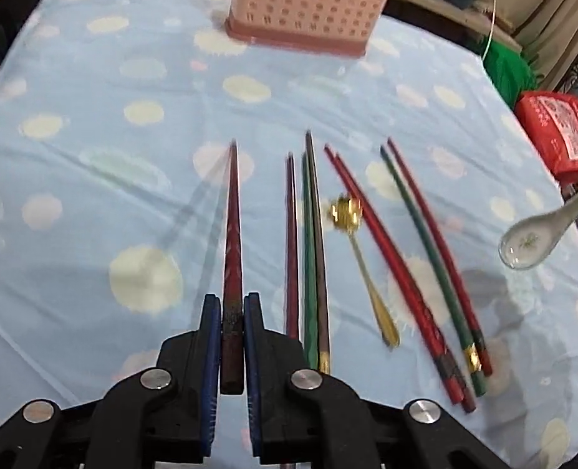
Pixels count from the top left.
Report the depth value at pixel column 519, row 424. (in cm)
24
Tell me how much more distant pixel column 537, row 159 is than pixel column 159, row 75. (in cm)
14
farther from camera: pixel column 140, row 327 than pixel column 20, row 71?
no
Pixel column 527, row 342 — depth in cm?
29
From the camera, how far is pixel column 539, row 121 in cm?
94
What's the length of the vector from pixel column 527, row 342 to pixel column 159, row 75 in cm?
42
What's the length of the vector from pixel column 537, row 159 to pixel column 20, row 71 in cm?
66
